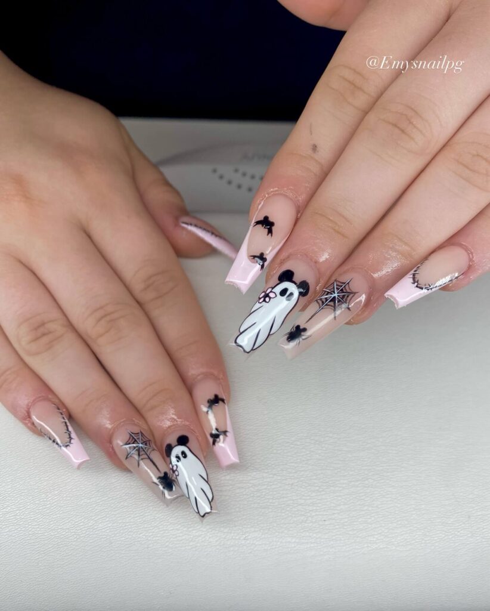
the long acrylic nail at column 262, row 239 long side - 1 in.
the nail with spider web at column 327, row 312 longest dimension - 1 in.
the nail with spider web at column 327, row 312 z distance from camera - 9 in.
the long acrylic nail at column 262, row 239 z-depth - 9 in.
